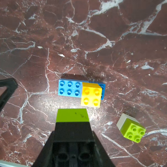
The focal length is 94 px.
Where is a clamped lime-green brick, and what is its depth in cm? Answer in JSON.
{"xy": [72, 115], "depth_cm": 9.5}
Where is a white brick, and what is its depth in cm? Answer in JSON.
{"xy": [121, 122], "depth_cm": 21.1}
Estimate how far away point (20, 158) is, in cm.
26.1
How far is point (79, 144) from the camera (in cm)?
7.0
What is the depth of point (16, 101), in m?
0.23
